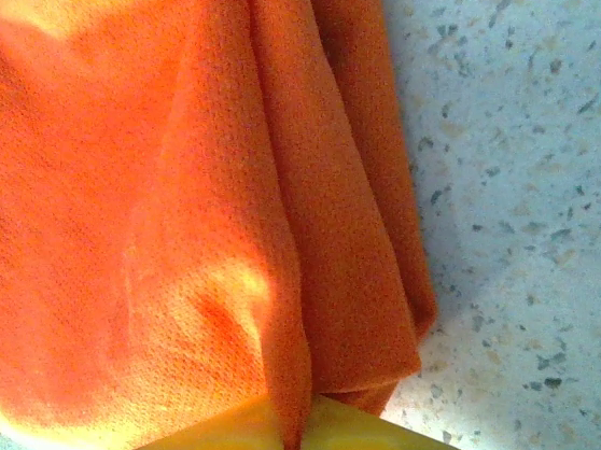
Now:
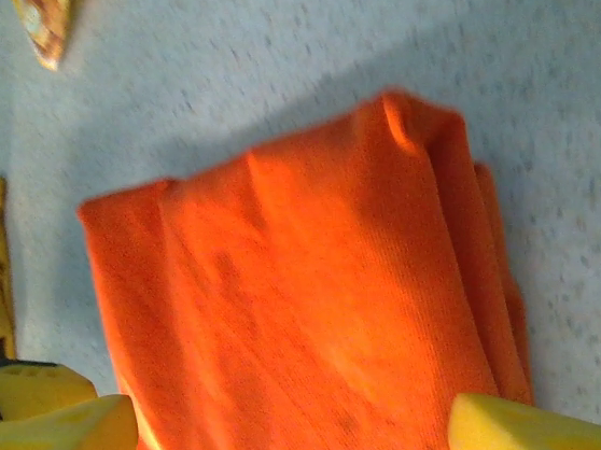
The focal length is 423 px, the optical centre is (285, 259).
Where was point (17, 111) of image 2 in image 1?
out of view
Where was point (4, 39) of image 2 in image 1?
out of view
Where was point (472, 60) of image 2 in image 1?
[461, 171]
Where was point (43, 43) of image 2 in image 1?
out of view
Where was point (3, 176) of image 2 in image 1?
out of view
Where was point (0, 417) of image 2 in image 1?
out of view
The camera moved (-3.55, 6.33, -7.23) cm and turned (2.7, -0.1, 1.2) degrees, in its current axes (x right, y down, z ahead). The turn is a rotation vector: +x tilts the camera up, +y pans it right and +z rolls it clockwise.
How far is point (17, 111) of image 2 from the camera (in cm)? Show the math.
In image 1: out of view, so can't triangulate
Estimated depth ~ 43.4 cm
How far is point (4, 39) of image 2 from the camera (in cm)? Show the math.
In image 1: out of view, so can't triangulate
Estimated depth ~ 44.7 cm
